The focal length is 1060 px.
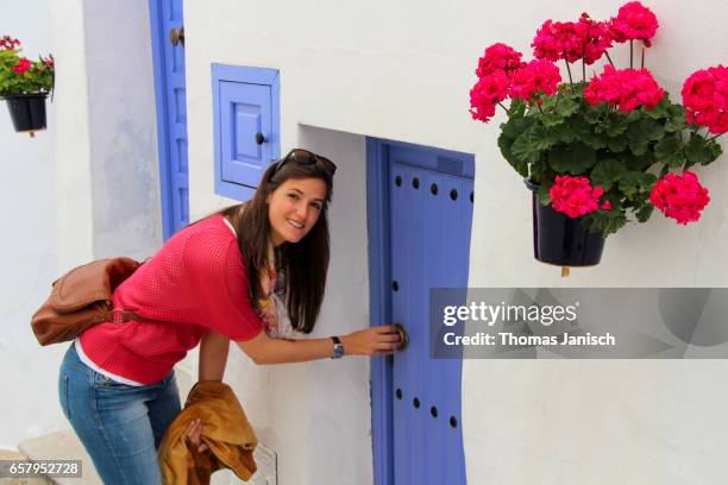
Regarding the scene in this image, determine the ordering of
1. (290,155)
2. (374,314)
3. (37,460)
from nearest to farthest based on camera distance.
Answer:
(290,155), (374,314), (37,460)

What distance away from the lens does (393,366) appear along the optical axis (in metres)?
3.98

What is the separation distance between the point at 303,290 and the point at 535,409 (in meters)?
1.06

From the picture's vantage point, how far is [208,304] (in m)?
3.33

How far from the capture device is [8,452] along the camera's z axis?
673 cm

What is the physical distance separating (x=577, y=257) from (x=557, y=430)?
707 millimetres

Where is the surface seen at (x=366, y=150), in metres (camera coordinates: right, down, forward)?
(0.01, -0.33, 3.84)

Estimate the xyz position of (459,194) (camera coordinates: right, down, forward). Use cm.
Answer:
(31, -16, 348)

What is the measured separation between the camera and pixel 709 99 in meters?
2.06

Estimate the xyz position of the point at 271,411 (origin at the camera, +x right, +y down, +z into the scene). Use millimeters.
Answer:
(-371, 682, 4258)

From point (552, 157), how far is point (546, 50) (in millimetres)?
242

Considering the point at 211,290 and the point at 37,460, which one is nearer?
the point at 211,290

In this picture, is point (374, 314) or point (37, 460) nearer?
point (374, 314)

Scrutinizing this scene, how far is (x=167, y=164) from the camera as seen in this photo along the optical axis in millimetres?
6082

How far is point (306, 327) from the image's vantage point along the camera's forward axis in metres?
3.77

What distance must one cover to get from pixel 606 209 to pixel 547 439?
92cm

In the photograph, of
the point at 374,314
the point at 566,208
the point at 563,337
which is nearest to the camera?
the point at 566,208

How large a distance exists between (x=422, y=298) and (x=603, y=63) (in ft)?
4.66

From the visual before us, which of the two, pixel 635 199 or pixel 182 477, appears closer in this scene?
pixel 635 199

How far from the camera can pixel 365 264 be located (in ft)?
12.9

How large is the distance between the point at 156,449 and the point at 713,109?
2.56 metres

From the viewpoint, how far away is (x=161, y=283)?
3.45 metres

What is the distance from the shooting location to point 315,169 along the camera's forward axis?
334 centimetres
